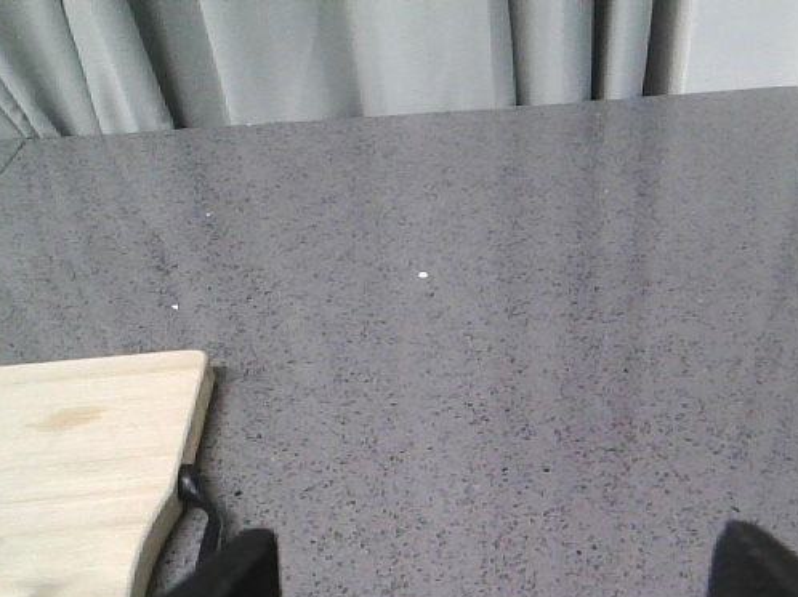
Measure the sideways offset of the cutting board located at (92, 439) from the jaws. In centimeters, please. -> My estimate is 19.6 cm to the left.
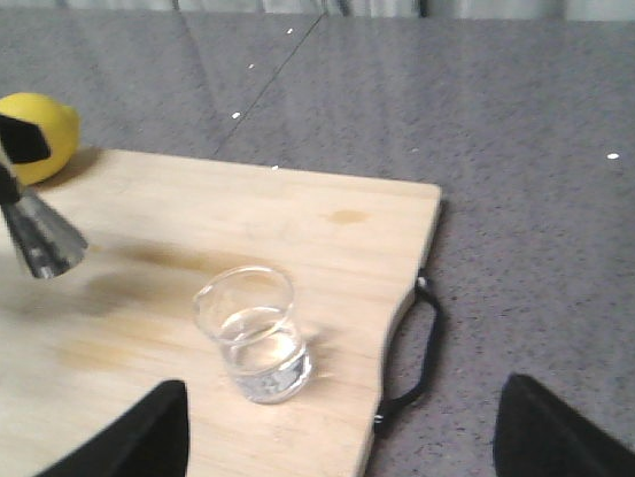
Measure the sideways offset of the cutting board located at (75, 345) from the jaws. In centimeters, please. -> My estimate is 16.4 cm to the left.
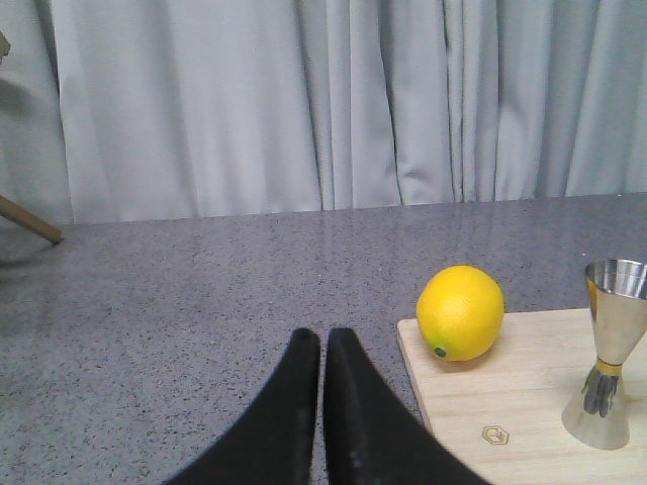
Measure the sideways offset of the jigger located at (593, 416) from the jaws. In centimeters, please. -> My estimate is 17.8 cm to the right.
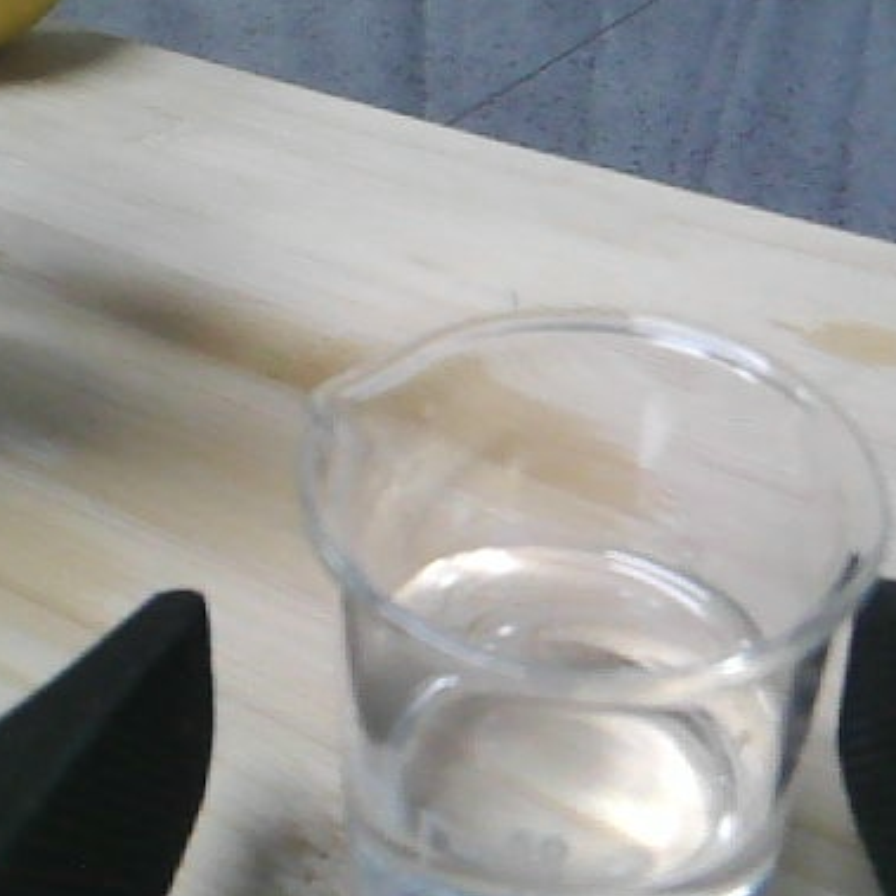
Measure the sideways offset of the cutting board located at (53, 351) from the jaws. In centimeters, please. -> My estimate is 8.9 cm to the left.
